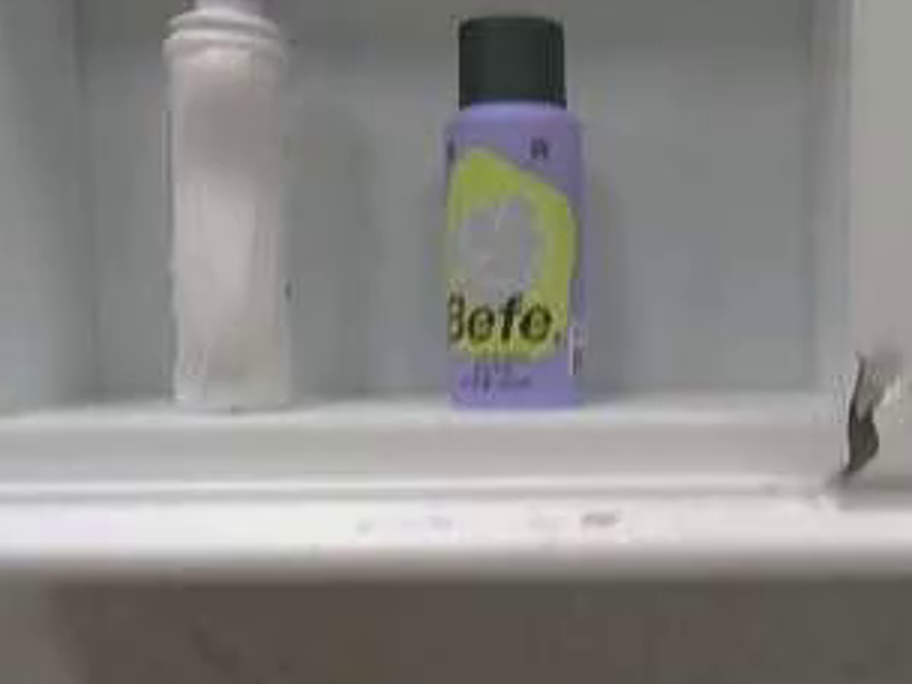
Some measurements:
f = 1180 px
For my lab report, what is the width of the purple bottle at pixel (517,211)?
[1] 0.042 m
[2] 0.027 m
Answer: [1] 0.042 m
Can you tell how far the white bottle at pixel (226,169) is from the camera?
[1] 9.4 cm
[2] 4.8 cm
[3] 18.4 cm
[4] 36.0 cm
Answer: [4] 36.0 cm
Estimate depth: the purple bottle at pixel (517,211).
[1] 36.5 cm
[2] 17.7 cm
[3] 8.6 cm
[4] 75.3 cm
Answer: [1] 36.5 cm
